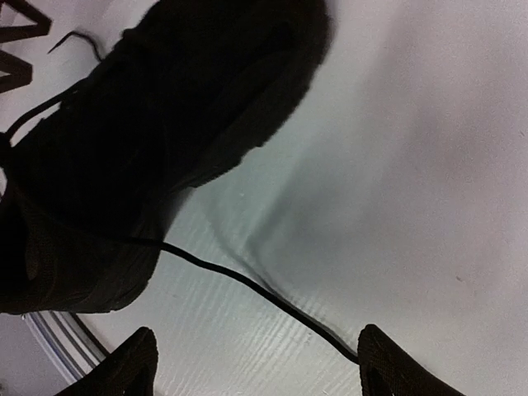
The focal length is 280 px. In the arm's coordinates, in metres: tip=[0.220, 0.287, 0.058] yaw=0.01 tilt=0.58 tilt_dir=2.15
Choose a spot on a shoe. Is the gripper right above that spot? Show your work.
Shoe: at (199, 84)
Going straight down, the gripper lands at: (299, 290)
Gap right in the image ≈ -0.039 m
Gap up in the image ≈ 0.107 m
Image right, in the arm's axes = (cos(yaw), sin(yaw)) = (cos(0.01), sin(0.01)) = (1.000, 0.010)
Image up, in the arm's axes = (-sin(yaw), cos(yaw)) = (-0.010, 1.000)
Move = gap right * image right + gap up * image up = -0.039 * (1.000, 0.010) + 0.107 * (-0.010, 1.000) = (-0.040, 0.107) m
Goal = tip + move = (0.220, 0.287) + (-0.040, 0.107) = (0.180, 0.394) m
Distance to move = sqrt((-0.040)^2 + 0.107^2) = 0.114 m
Lined up (within 0.02 m)? 0.114 >= 0.02, so no
